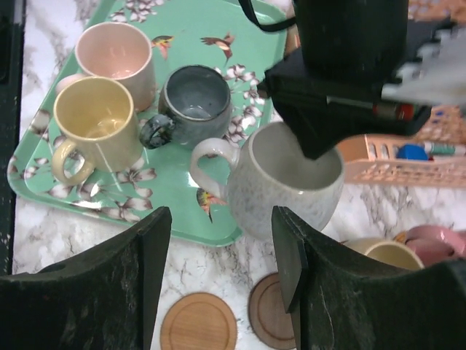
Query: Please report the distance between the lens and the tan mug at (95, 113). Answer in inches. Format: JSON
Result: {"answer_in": 14.1}
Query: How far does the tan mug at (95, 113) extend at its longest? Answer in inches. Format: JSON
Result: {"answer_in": 4.4}
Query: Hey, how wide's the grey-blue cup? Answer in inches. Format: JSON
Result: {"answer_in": 3.5}
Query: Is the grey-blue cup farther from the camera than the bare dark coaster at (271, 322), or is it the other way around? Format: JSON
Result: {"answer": "grey-blue cup"}
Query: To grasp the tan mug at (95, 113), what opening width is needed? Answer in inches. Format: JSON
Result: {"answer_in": 2.9}
